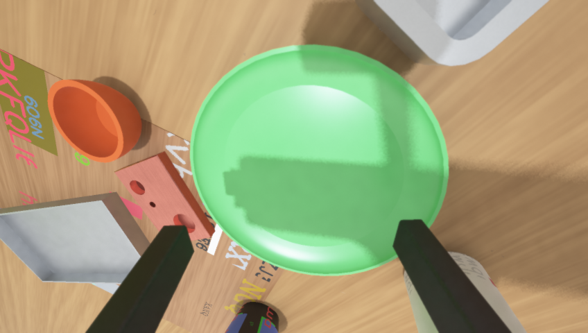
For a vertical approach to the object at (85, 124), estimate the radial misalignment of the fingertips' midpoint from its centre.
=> Roughly 15.1 cm
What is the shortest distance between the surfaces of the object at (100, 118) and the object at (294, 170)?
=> Roughly 4.1 cm
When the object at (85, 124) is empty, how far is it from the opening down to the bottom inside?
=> Roughly 2.2 cm
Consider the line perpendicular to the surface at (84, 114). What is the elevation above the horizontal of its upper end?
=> Roughly 25°
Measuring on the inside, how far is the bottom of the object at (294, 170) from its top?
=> Roughly 1.1 cm
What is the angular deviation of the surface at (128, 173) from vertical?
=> Roughly 90°
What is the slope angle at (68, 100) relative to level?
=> Roughly 80°
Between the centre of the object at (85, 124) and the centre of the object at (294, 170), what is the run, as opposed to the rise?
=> Roughly 14.9 cm
